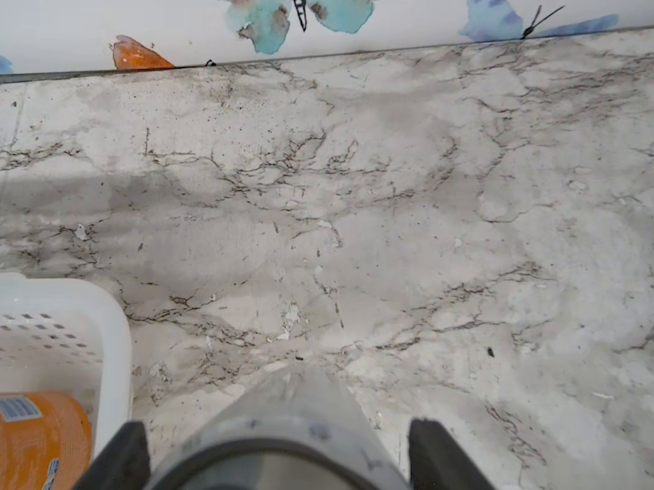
Question: If you stretched a string from the spot at pixel <101, 164> straight to the spot at pixel <359, 215>, how long would it be? Answer in mm. Leave out the unit.
Answer: 216

Question: Find the distance between the spot at pixel <275, 370> and the spot at pixel <270, 226>. Answer in mm. Leave out the unit.
Answer: 97

Question: Between the spot at pixel <67, 436> and the spot at pixel <638, 126>, which is at greater depth?
Answer: spot at pixel <638, 126>

